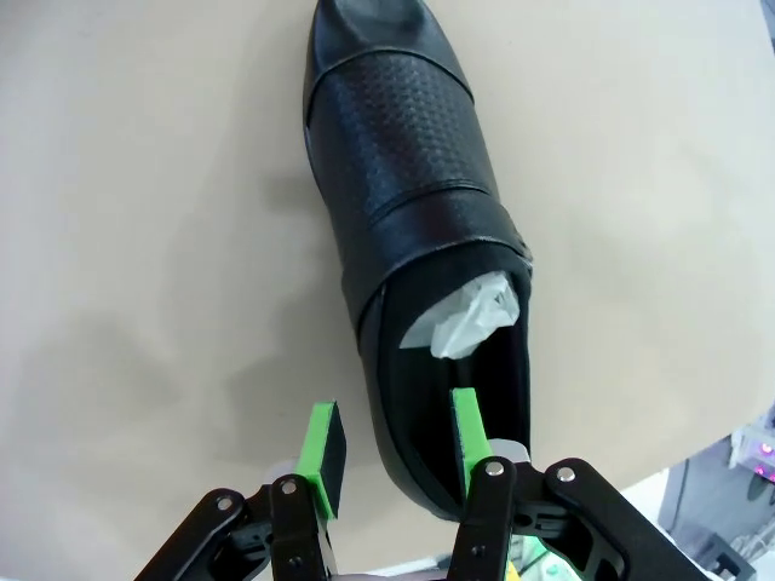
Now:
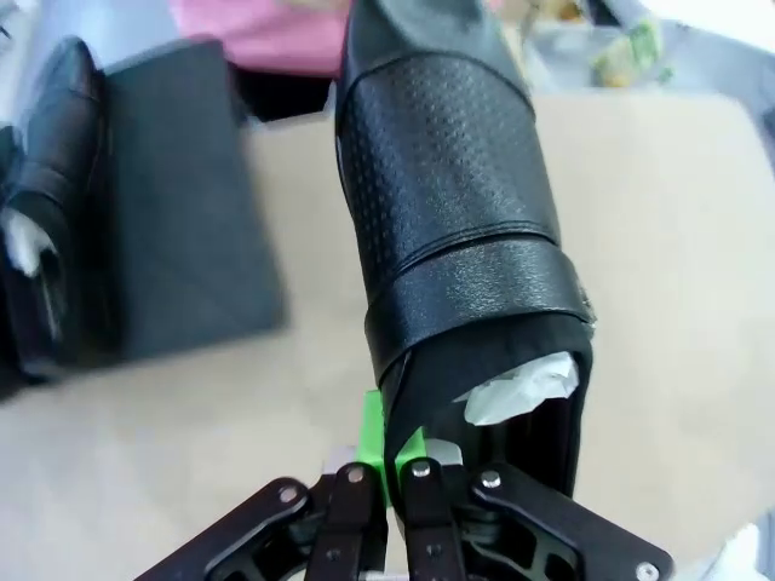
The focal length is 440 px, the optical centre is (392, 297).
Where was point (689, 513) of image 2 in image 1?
[576, 427]
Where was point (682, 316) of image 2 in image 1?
[606, 84]
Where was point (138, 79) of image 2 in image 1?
out of view
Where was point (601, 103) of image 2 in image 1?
out of view
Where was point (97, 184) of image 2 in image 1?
out of view
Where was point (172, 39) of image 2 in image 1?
out of view
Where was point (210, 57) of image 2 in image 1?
out of view
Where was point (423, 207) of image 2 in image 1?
moved
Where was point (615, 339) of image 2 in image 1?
[471, 68]
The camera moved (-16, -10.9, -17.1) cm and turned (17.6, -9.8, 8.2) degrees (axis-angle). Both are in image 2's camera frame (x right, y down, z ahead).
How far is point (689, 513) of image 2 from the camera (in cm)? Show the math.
In image 1: (576, 427)
Lens distortion: too large to triangulate
Depth by eye ≈ 39.0 cm
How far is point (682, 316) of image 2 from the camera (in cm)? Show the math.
In image 1: (606, 84)
Lens distortion: too large to triangulate
Depth by eye ≈ 42.6 cm
